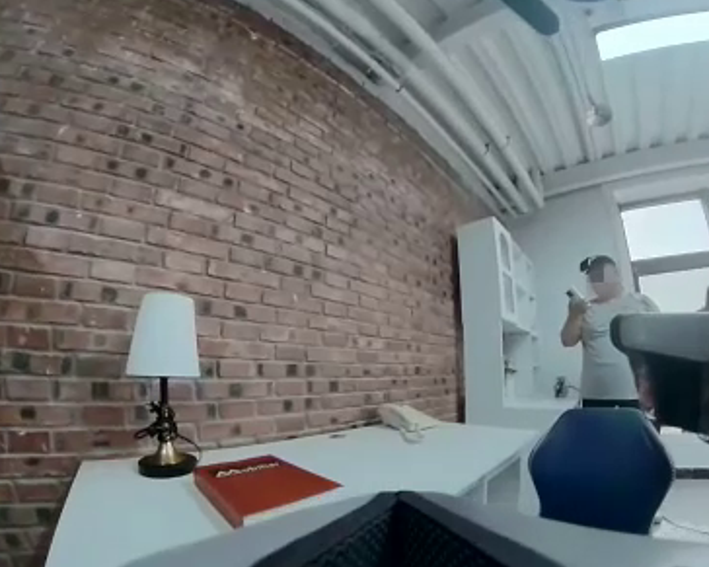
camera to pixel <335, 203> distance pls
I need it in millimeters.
1280 mm
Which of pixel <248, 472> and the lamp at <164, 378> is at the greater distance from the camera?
The lamp at <164, 378>
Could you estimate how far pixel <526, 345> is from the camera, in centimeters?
197.8 cm
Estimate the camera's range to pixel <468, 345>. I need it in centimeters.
166.2 cm
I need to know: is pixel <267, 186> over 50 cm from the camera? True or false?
True
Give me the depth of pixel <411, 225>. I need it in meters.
1.660 m
